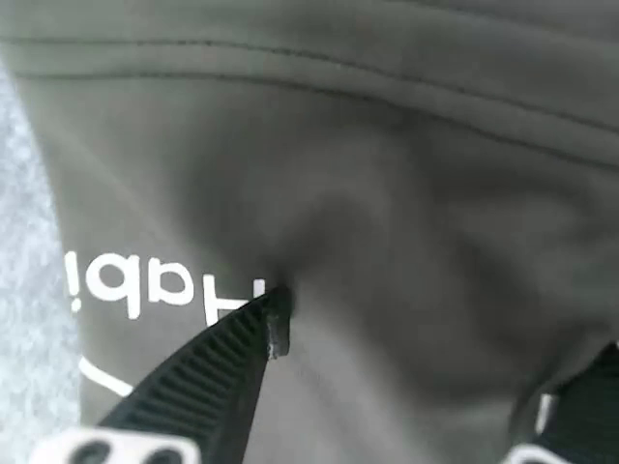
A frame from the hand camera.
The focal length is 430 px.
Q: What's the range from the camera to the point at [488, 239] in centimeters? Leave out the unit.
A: 11.1
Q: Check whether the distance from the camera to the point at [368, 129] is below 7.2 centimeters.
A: no
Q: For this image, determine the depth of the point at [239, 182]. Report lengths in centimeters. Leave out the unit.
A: 12.0
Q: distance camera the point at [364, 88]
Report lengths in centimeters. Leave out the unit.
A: 11.0
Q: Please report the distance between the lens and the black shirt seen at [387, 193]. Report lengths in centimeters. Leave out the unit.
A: 11.3
